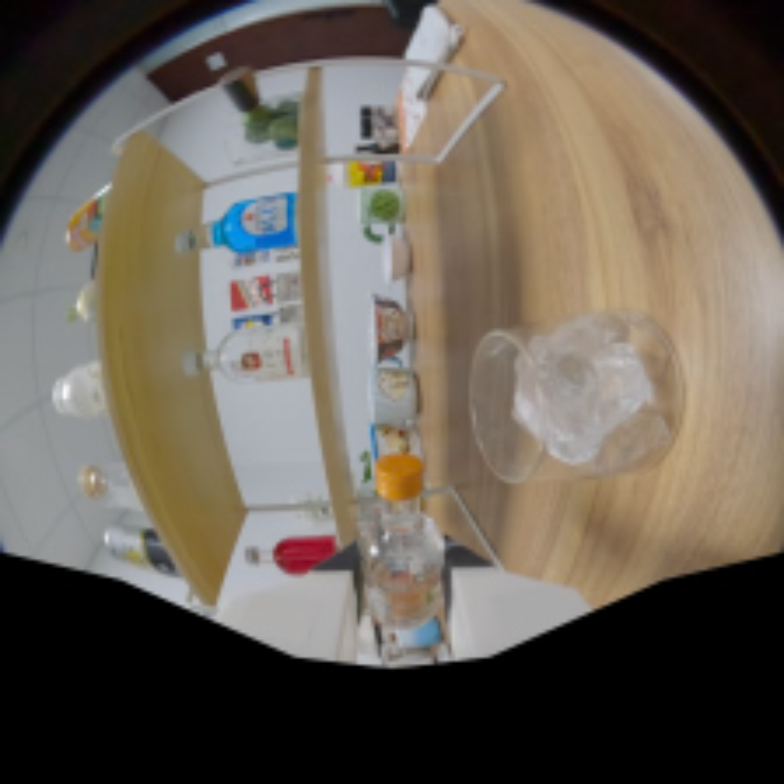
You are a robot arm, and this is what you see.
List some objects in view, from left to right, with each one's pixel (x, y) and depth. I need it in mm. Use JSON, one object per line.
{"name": "clear glass bottle", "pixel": [260, 351], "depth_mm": 179}
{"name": "blue bottle", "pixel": [264, 222], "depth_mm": 158}
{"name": "red bottle", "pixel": [295, 554], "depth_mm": 234}
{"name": "wooden shelf", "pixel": [313, 229], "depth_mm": 150}
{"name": "small green plant", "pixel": [383, 204], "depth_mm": 528}
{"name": "white mug", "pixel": [390, 323], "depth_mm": 555}
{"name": "white mug", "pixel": [393, 397], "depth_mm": 596}
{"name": "white mug", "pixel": [397, 246], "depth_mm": 538}
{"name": "clear plastic cup", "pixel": [593, 393], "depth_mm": 91}

